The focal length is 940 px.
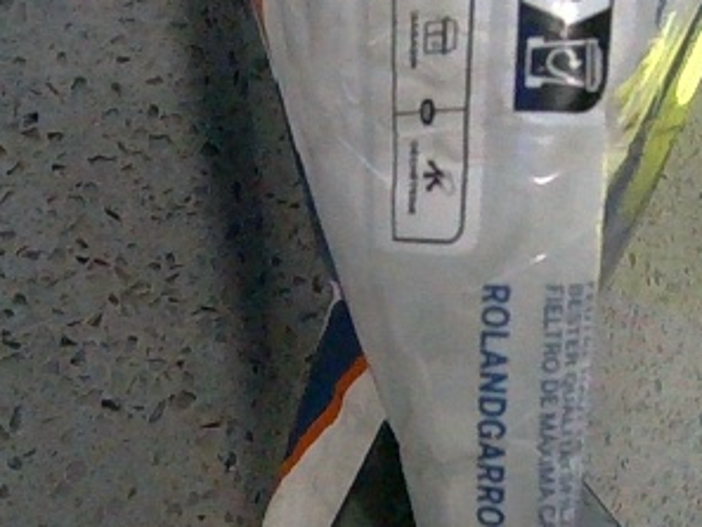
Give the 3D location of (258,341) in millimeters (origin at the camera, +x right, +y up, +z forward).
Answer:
(-14, -12, 147)

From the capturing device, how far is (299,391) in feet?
0.50

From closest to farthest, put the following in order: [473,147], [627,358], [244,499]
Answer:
[473,147] < [244,499] < [627,358]

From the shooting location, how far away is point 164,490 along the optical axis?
138mm

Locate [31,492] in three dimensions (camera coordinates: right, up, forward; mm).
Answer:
(-42, -30, 125)

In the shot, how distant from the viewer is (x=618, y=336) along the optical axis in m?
0.22

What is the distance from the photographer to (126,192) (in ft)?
0.43

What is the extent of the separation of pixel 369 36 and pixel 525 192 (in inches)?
0.59

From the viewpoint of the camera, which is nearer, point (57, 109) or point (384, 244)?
point (384, 244)

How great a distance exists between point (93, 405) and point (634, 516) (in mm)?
150

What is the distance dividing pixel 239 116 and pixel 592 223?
0.09m

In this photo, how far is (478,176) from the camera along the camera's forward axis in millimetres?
61

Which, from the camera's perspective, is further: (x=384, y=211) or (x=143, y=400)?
(x=143, y=400)

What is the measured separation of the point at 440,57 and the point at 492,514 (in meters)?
0.03

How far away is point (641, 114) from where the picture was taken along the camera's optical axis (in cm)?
6.6

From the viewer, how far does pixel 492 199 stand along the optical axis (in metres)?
0.06

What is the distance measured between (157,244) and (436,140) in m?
0.08

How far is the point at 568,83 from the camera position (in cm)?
6.0

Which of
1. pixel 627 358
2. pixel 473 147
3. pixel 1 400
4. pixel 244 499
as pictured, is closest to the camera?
pixel 473 147

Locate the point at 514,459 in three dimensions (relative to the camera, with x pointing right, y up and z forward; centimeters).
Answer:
(1.1, -1.3, 6.5)

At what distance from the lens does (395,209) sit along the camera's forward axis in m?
0.06

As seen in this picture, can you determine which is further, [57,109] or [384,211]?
[57,109]

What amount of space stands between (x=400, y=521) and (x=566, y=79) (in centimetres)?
4.1
